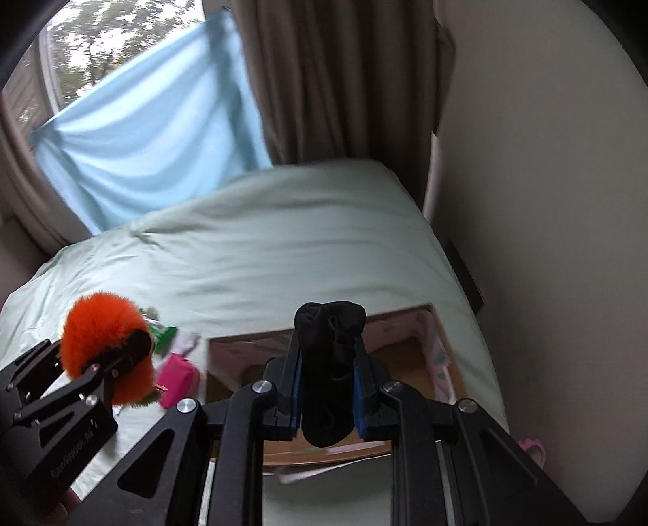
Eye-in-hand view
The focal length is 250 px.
For pixel (295, 245) and pixel (212, 175), which is farther from the camera?
pixel (212, 175)
Estimate depth: pixel (299, 417).
0.073 meters
what depth is pixel (177, 370) at
0.319 meters
Is it pixel (474, 301) or pixel (425, 172) that's closer to the camera?
pixel (474, 301)
How far off is pixel (239, 79) from whoever took this picture?
0.557 meters
Could you tell me how far apart pixel (299, 417) and pixel (177, 370) really are?
0.346 meters
distance from pixel (212, 175) to pixel (295, 245)?
0.568 meters
